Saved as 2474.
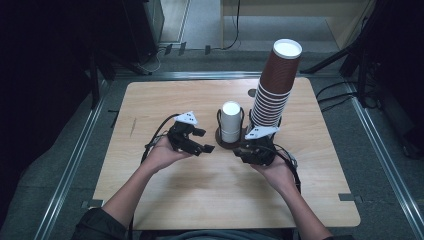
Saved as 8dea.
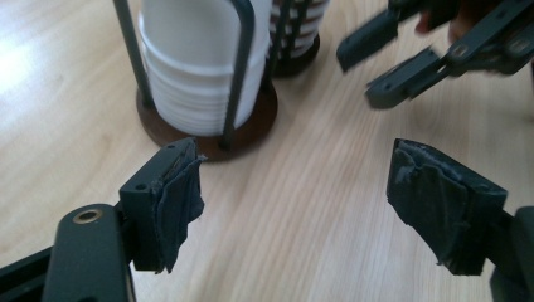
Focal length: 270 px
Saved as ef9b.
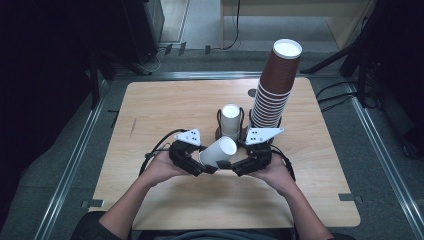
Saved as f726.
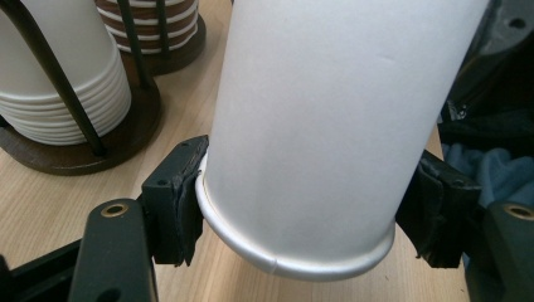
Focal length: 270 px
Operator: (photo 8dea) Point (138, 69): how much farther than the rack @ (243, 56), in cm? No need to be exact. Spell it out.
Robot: Four centimetres.
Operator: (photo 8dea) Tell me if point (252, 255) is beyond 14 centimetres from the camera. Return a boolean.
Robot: True
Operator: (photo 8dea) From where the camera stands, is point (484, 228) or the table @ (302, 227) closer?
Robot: Point (484, 228).
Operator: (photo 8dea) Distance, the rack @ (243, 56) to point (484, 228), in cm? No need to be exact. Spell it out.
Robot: Ten centimetres.
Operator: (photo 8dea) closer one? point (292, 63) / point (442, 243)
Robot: Point (442, 243).
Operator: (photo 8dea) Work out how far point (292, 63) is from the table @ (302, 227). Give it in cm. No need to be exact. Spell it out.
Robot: Fourteen centimetres.
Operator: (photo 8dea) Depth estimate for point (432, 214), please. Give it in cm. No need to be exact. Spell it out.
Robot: Seven centimetres.
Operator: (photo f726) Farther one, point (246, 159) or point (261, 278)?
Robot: Point (261, 278).
